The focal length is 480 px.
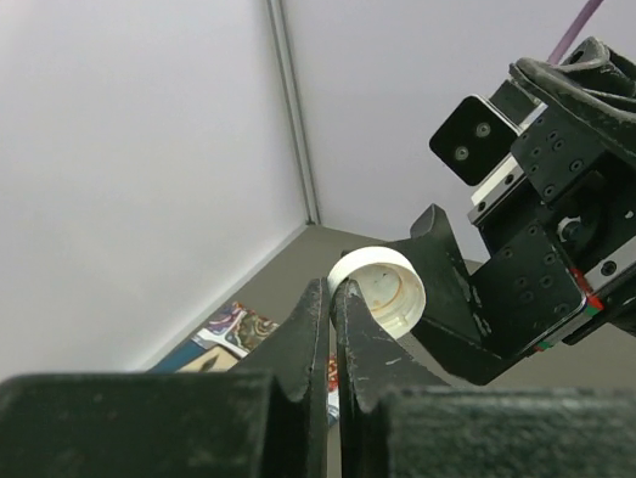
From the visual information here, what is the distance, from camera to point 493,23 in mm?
664

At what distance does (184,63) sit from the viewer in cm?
73.7

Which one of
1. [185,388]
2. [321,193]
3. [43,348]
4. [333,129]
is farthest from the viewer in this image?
[321,193]

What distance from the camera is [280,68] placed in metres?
0.905

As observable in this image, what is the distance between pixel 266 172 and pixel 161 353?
39.1 centimetres

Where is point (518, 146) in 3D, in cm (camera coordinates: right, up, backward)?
(9.9, 4.6, -23.1)

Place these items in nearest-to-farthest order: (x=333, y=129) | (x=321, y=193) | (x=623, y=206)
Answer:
(x=623, y=206) < (x=333, y=129) < (x=321, y=193)

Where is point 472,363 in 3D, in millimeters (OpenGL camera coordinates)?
(60, -49, -185)

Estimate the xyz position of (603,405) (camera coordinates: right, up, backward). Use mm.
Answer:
(22, -13, -36)

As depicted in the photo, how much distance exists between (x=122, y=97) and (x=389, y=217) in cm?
54.1

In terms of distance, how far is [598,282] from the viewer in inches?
6.90

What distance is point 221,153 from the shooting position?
0.842m

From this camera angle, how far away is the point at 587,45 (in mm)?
197

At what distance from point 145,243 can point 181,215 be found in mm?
79

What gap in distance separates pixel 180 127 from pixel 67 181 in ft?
0.650

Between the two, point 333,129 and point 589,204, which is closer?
point 589,204

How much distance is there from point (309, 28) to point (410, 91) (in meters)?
0.220

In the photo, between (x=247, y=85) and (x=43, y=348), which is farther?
(x=247, y=85)

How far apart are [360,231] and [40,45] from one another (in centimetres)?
67.1

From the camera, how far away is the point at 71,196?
0.640 metres

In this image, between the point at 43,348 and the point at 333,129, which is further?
the point at 333,129

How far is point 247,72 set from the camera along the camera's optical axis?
84.9cm

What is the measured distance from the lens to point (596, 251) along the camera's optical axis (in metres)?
0.191
